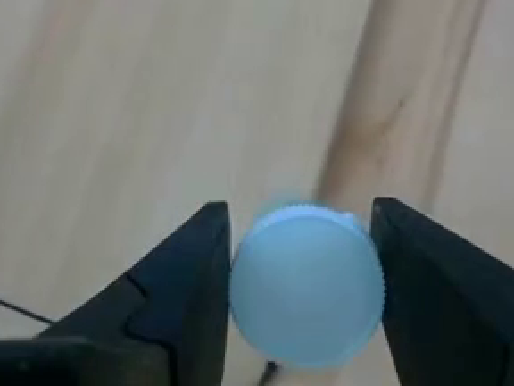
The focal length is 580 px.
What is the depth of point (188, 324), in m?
0.067
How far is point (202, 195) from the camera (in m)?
0.225
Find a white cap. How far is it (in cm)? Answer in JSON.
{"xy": [306, 286], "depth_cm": 9.1}
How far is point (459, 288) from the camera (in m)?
0.070
